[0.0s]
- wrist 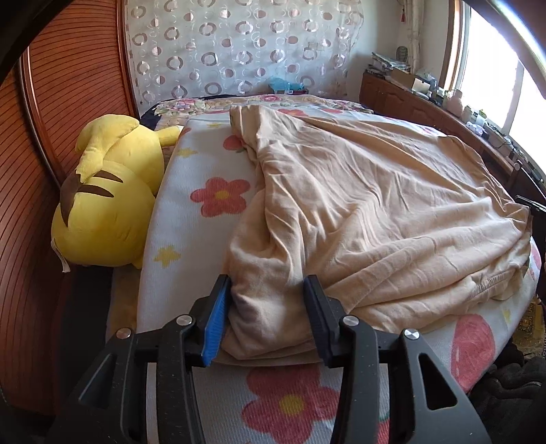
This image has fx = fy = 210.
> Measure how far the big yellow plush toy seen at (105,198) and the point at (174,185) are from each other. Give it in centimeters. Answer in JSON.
{"answer_cm": 22.2}
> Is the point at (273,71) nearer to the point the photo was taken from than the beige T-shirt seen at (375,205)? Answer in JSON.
{"answer": false}
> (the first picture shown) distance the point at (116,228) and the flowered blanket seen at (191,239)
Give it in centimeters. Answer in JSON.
{"answer_cm": 25.6}
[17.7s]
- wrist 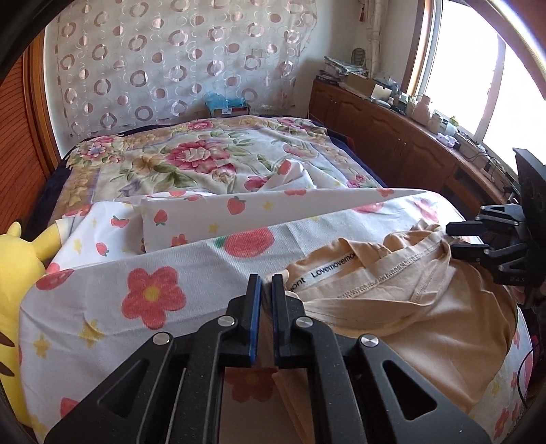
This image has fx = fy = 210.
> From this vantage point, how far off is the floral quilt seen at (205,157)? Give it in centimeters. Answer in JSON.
{"answer_cm": 75.9}
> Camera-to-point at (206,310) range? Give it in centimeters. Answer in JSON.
{"answer_cm": 13.8}
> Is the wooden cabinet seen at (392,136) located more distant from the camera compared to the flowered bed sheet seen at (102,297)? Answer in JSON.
{"answer": true}
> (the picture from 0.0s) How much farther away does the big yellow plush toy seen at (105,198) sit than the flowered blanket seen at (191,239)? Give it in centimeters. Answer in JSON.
{"answer_cm": 14.3}
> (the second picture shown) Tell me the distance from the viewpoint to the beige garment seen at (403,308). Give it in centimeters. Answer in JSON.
{"answer_cm": 12.1}
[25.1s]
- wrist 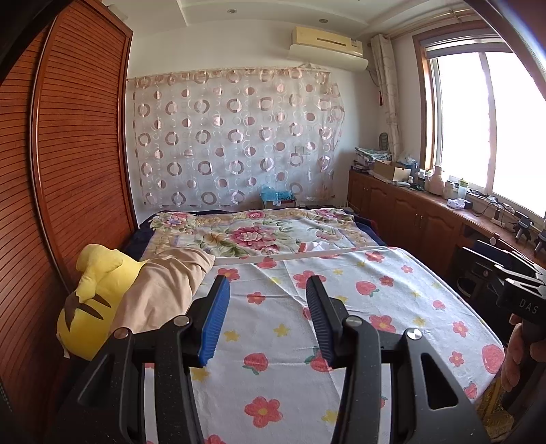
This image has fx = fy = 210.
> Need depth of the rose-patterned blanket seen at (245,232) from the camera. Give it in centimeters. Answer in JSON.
{"answer_cm": 123.2}
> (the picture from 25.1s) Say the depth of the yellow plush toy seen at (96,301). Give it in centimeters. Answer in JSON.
{"answer_cm": 39.3}
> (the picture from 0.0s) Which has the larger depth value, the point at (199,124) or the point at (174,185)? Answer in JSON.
{"answer": "point at (199,124)"}
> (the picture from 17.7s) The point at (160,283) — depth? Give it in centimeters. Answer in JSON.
{"answer_cm": 14.6}
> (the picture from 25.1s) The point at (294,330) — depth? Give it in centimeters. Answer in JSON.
{"answer_cm": 30.4}
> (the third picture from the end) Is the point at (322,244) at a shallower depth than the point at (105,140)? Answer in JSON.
{"answer": true}
